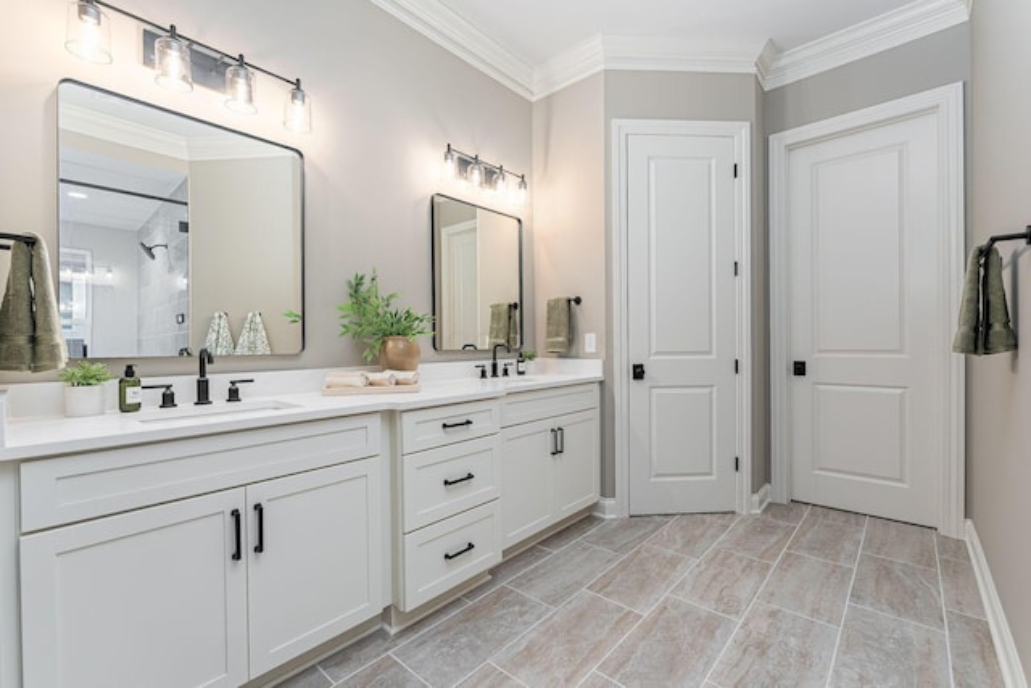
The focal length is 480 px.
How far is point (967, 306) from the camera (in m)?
1.66
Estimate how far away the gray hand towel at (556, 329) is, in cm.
301.8
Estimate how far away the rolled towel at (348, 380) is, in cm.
201.4
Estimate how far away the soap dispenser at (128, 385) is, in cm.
155.1
